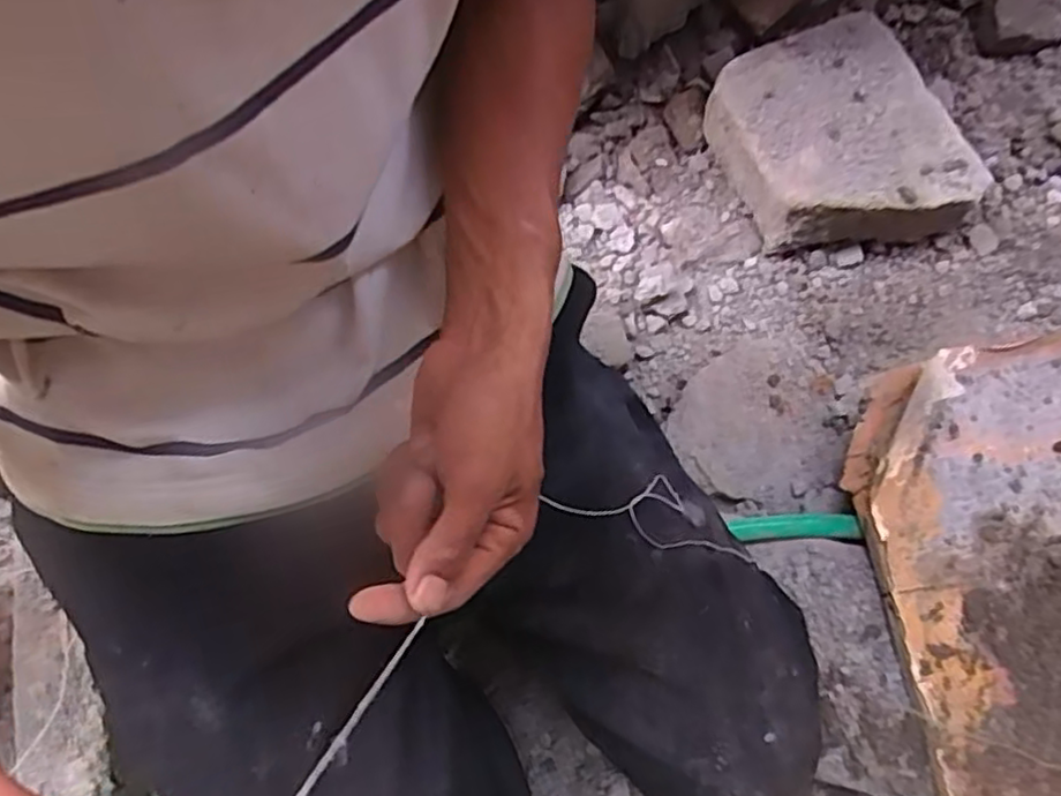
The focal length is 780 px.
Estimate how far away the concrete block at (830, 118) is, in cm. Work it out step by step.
Edge pixels: (797, 32), (910, 242)
True size: about 24.7 cm
Apparent size = sqrt((910 - 797)^2 + (242 - 32)^2) = 238 px
Depth = focal length * true size / apparent size = 780 * 24.7 / 238 = 80.9 cm
